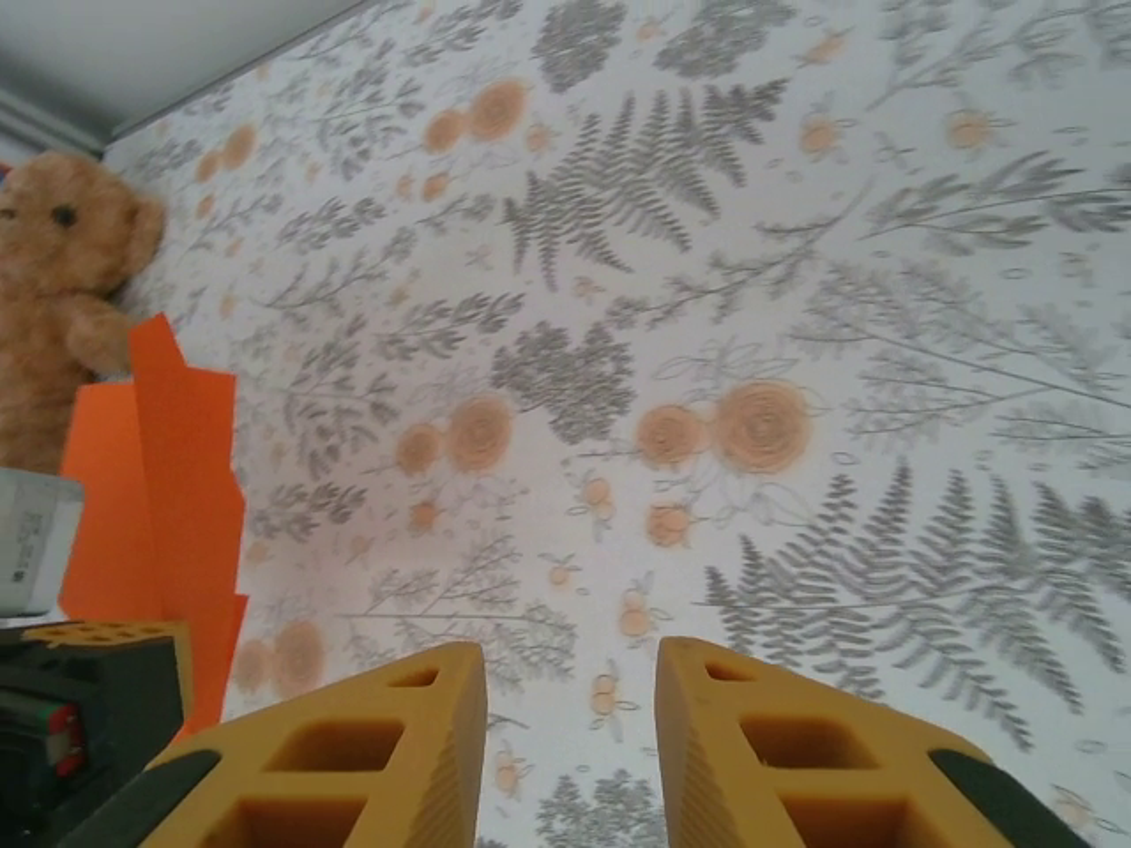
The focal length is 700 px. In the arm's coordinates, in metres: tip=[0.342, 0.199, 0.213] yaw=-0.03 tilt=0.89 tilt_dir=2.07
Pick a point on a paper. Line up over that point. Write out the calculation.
Paper: pixel (151, 437)
Going straight down, the gripper lands at: (852, 639)
Gap right in the picture ≈ -0.232 m
Gap up in the picture ≈ 0.079 m
Picture right, in the arm's axes = (cos(yaw), sin(yaw)) = (cos(-0.03), sin(-0.03)) = (1.000, -0.030)
Picture up, in the arm's axes = (-sin(yaw), cos(yaw)) = (0.030, 1.000)
Move = gap right · picture right + gap up · picture up = -0.232 · (1.000, -0.030) + 0.079 · (0.030, 1.000) = (-0.230, 0.086) m
New position = tip + move = (0.342, 0.199) + (-0.230, 0.086) = (0.112, 0.285) m
Length of the move = √((-0.230)² + 0.086²) = 0.246 m
Lined up before the move (within 0.02 m)? 0.246 ≥ 0.02, so no
